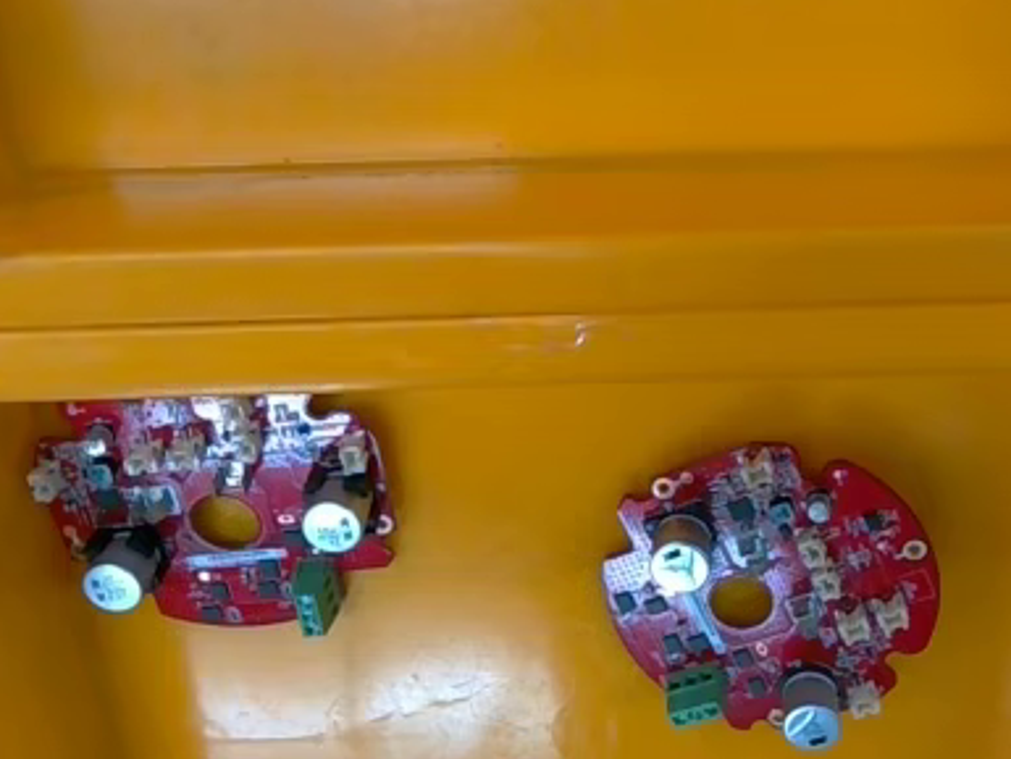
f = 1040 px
Q1. Is the pixel column number of the green block near 684,694 higher than that of the image's centre column?
A1. Yes

Q2. If the camera panned left, would the red circuit board near 865,579's distance from the centre of the view grow?
A2. Yes

